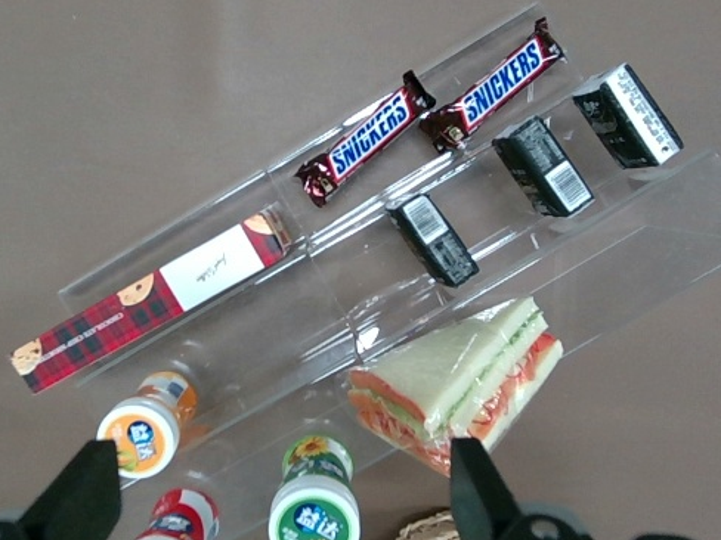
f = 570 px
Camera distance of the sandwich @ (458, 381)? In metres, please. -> It's roughly 0.323 m from the lens.
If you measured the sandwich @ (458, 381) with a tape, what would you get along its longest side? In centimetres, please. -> That's around 14.2 cm.
